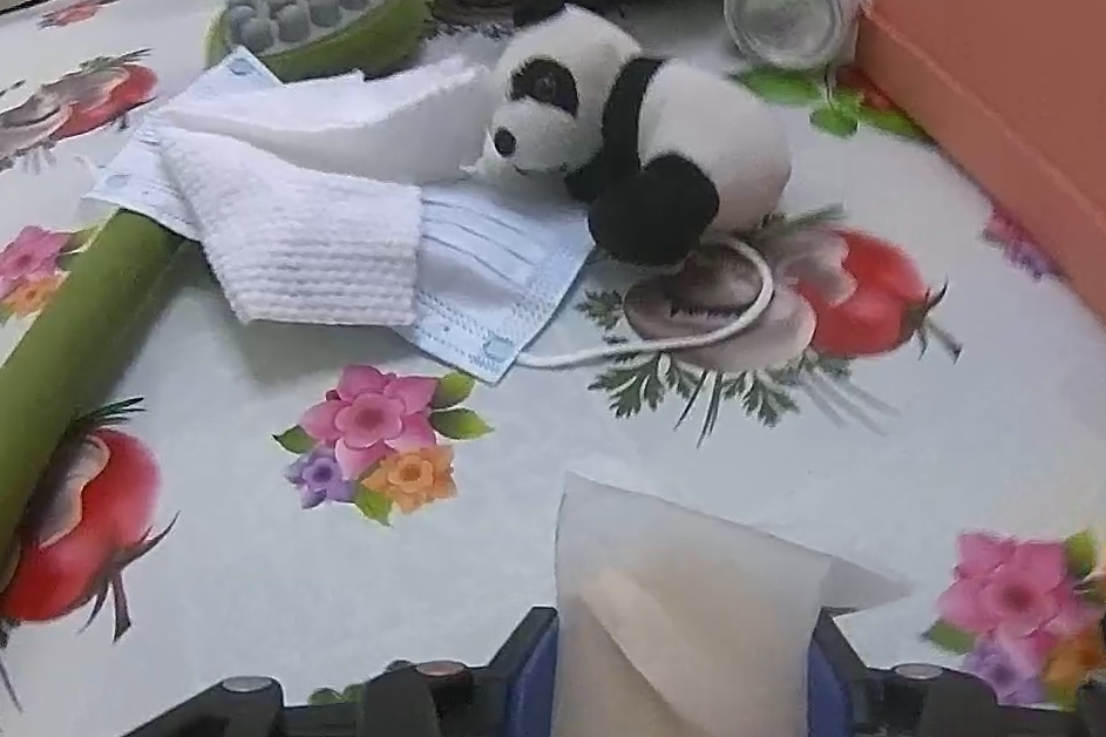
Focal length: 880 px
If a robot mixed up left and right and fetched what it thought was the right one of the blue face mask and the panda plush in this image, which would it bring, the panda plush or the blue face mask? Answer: the blue face mask
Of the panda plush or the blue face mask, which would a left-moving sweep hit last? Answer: the blue face mask
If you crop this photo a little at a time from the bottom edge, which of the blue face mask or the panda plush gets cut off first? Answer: the blue face mask
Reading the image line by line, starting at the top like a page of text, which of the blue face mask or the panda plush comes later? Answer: the blue face mask
